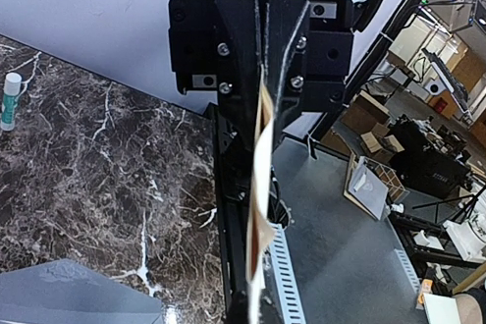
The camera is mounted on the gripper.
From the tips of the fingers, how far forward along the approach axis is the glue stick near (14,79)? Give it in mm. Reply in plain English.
Approx. 310 millimeters.
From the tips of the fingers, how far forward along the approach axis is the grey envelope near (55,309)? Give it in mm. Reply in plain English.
Approx. 109 millimeters.
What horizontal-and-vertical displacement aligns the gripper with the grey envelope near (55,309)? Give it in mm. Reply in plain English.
Just 198 millimeters left and 198 millimeters down.
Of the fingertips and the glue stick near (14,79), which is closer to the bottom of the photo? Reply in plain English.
The fingertips are closer to the bottom edge than the glue stick near (14,79).
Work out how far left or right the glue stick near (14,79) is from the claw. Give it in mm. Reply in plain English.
Probably 319 millimeters left.
